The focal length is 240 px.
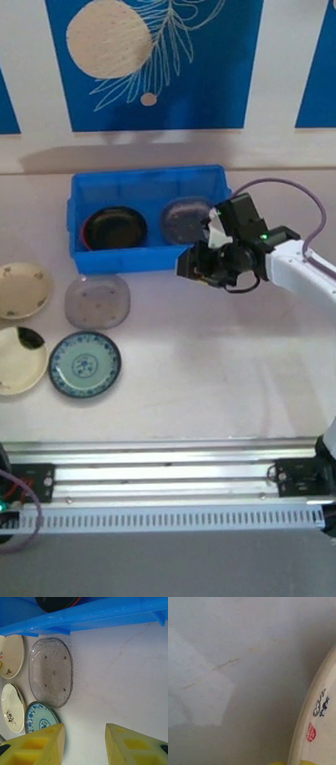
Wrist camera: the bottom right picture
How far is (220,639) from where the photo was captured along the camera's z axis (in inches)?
3.80

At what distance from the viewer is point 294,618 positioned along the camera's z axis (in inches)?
4.42

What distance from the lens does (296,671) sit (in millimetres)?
113

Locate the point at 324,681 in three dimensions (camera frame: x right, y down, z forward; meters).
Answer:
(0.025, 0.000, 0.081)

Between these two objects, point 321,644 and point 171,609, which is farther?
point 321,644

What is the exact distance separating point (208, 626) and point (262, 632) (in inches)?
0.91

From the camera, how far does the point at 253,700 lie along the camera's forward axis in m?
0.103

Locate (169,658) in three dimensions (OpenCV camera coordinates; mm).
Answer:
(-28, -8, 89)

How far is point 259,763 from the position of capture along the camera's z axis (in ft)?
0.341

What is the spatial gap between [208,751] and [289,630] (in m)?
0.062

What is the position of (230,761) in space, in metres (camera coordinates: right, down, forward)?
(-0.008, 0.032, 0.098)

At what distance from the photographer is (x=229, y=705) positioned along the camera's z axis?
0.098m

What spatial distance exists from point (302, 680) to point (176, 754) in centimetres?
6.2

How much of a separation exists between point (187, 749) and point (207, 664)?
32 millimetres

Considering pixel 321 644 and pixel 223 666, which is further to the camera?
pixel 321 644

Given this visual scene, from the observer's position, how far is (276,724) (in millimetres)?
108

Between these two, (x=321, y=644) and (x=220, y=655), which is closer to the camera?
(x=220, y=655)

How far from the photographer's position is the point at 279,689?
108 millimetres

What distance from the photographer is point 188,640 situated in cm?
9.1

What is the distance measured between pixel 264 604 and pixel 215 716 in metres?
0.051
